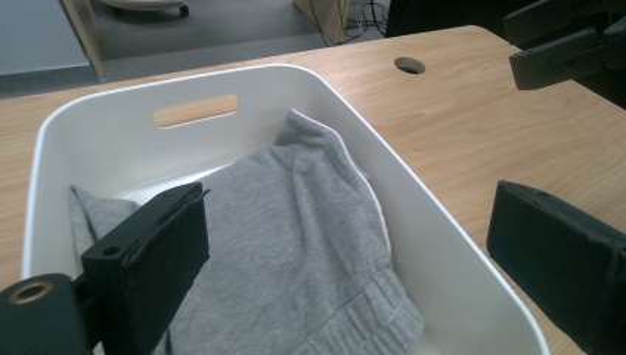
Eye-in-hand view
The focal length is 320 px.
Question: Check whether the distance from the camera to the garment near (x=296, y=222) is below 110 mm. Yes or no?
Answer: No

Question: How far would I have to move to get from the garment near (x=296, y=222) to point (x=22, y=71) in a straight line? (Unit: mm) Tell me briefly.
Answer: They're about 1510 mm apart.

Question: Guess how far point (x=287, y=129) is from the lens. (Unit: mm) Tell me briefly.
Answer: It's about 272 mm away.

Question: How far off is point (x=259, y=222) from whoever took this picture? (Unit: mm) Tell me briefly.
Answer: I'd say 230 mm.

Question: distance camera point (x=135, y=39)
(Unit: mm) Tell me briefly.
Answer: 1549 mm from the camera.

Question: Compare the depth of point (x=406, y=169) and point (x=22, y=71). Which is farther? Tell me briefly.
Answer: The farther one is point (x=22, y=71).

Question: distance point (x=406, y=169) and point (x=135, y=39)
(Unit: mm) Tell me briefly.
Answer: ~1763 mm

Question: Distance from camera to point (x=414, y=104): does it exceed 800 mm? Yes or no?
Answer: No

